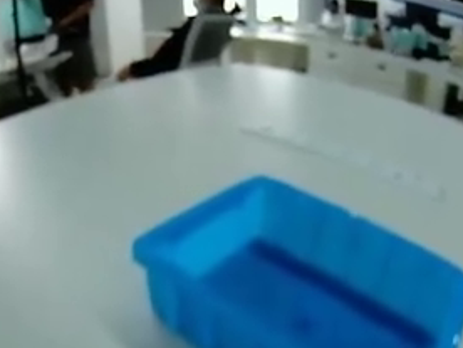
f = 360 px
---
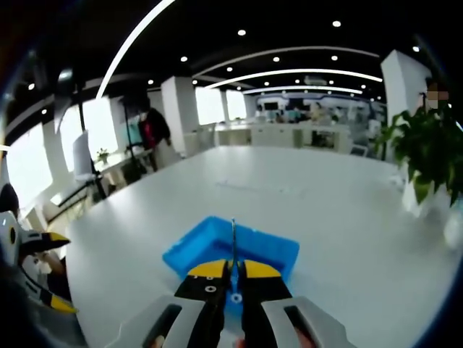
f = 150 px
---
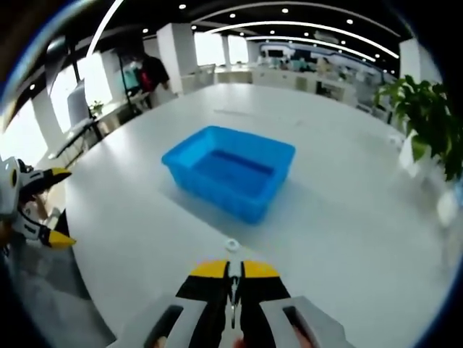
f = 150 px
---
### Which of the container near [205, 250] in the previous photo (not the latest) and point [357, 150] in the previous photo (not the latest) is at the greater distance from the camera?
Point [357, 150] in the previous photo (not the latest), it's more distant.

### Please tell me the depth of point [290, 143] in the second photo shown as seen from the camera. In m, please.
That's 2.169 m.

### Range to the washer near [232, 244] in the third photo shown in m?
0.172 m or so.

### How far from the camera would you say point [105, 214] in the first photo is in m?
I'd estimate 0.312 m.

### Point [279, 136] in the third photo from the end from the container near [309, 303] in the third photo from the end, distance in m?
Roughly 0.325 m.

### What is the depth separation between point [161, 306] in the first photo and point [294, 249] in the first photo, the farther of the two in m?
Point [294, 249] in the first photo is farther by 0.062 m.

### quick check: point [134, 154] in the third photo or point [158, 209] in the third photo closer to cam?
Point [158, 209] in the third photo is nearer the lens.

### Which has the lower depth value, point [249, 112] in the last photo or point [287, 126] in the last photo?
Point [287, 126] in the last photo.

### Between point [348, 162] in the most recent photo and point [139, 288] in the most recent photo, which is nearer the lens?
That's point [139, 288] in the most recent photo.

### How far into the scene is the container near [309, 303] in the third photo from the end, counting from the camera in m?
Approximately 0.219 m.

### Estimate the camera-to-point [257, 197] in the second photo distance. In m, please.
That's 0.420 m.

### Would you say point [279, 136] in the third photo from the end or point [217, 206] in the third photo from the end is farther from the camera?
Point [279, 136] in the third photo from the end lies farther out.

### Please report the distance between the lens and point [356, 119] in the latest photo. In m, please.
Looks like 0.445 m.

